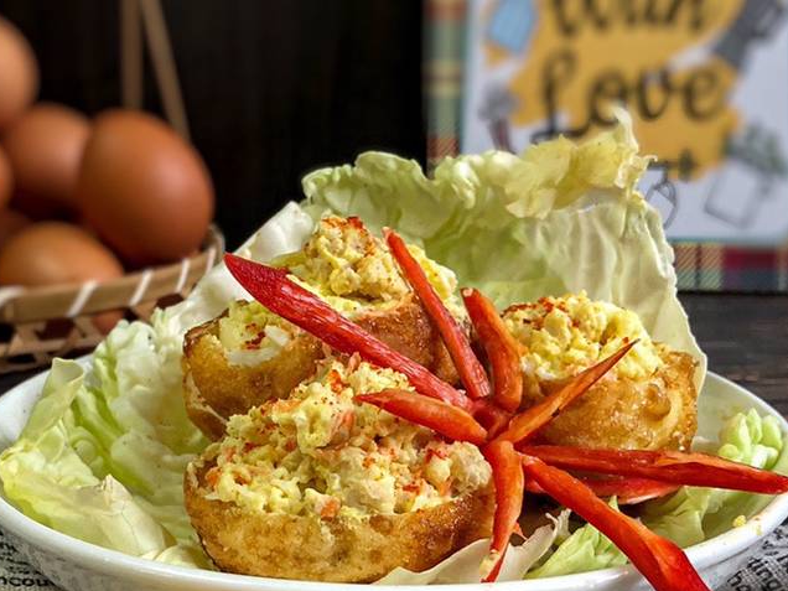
**checking depth order, the brown egg at pixel (144, 188) or the red chili pepper strip at pixel (665, 467) nearer the camera?**
red chili pepper strip

**In the real world, how wide is the brown egg at pixel (144, 188) in centimeters? Leave out the unit.**
4.0

**Compare the depth of the red chili garnish arrangement and the green lettuce leaf at pixel (525, 223); which is closer to the camera?**
red chili garnish arrangement

**Give an estimate of the overall length of the egg salad filling at pixel (337, 454). Report lengths in centimeters. Leave out the unit.**
5.1

**How far from the egg salad filling at pixel (337, 454) is the brown egg at pixel (144, 188) in centimeters? Leave out the unit.**
27.9

